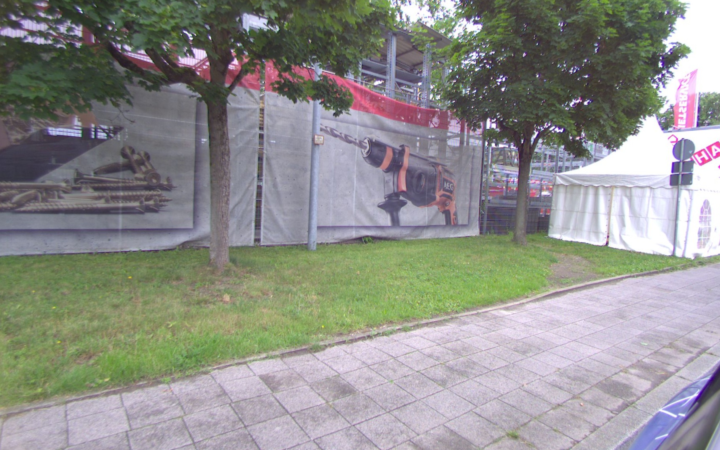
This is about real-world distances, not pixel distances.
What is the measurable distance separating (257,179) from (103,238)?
3.44 m

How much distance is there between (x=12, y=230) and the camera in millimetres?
6294

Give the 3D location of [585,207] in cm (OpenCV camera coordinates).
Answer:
(771, -58, 1357)

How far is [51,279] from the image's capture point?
4.89 metres

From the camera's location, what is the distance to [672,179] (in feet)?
38.1

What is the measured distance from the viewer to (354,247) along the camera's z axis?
9.38 meters

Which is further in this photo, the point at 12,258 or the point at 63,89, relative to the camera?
the point at 12,258

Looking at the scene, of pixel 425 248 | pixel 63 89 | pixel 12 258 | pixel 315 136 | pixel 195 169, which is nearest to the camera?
pixel 63 89

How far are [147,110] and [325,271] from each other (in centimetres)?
442

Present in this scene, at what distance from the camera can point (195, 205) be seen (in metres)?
7.92

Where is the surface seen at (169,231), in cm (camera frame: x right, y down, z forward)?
(-374, 12, 769)

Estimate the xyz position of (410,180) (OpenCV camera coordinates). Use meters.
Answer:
(1.45, -1.24, 11.45)

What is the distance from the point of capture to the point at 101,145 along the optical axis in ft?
22.5

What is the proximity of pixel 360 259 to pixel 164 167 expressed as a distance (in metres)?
4.17

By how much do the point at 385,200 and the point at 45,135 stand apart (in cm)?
748

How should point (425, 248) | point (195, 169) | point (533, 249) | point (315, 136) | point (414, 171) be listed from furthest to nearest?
1. point (414, 171)
2. point (533, 249)
3. point (425, 248)
4. point (315, 136)
5. point (195, 169)

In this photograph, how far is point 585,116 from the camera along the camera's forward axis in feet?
28.8

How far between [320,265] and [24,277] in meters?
4.14

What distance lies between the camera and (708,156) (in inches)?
790

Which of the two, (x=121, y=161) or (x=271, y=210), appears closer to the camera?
(x=121, y=161)

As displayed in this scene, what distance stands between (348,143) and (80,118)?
222 inches

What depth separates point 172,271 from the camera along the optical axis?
583 cm

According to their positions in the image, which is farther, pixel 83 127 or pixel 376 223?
pixel 376 223
